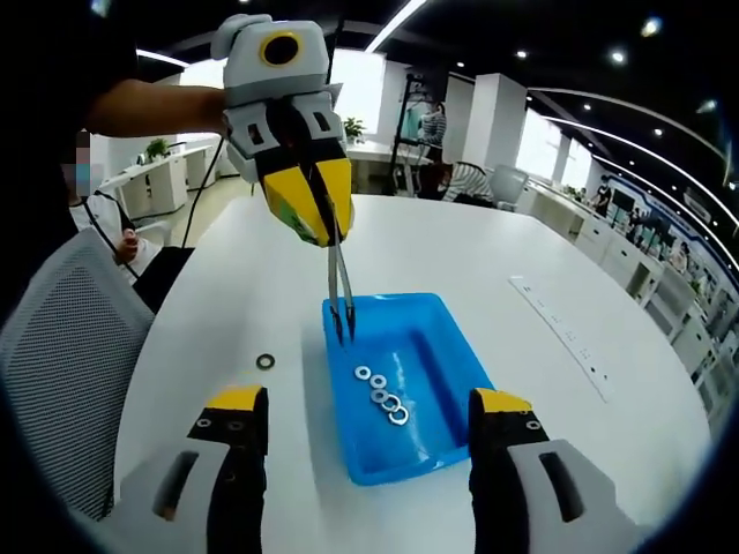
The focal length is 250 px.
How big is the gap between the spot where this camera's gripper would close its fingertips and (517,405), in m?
0.083

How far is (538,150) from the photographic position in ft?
12.086

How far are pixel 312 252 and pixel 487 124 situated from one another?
4165mm

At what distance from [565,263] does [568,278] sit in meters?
0.110

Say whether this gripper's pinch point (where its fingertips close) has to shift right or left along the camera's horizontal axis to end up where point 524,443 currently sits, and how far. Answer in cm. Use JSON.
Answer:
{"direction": "right", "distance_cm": 6.7}

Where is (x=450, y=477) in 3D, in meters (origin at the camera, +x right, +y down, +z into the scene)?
(0.065, 0.159, 0.143)

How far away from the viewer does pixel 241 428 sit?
3.66 inches

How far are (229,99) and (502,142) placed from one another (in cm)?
447.0

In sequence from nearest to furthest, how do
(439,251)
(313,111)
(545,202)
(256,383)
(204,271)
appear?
(313,111) < (256,383) < (204,271) < (439,251) < (545,202)

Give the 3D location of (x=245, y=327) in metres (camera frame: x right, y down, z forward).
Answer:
(-0.143, 0.052, 0.249)

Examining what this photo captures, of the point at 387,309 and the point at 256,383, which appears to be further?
the point at 387,309

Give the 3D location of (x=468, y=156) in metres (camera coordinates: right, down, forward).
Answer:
(1.707, -2.216, 3.649)

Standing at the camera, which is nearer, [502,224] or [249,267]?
[249,267]

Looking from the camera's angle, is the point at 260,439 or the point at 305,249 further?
the point at 305,249

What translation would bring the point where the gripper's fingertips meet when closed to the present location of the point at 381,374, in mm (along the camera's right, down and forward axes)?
(6, 28, 99)

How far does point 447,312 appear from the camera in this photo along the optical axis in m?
0.233

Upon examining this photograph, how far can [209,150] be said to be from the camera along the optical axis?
2886 mm

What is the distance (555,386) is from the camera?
0.219m

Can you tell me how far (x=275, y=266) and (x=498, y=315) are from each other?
1.124 ft

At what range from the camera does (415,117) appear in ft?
5.050

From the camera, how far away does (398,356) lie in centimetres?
24.6

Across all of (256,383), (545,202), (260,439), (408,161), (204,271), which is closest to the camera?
(260,439)

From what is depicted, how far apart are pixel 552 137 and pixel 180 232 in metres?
6.729

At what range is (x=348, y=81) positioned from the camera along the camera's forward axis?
3036mm

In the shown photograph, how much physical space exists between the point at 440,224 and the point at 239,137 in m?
0.543

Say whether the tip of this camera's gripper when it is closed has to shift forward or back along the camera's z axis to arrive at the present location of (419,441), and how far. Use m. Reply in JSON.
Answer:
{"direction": "forward", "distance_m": 0.044}

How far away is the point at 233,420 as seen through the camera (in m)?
0.098
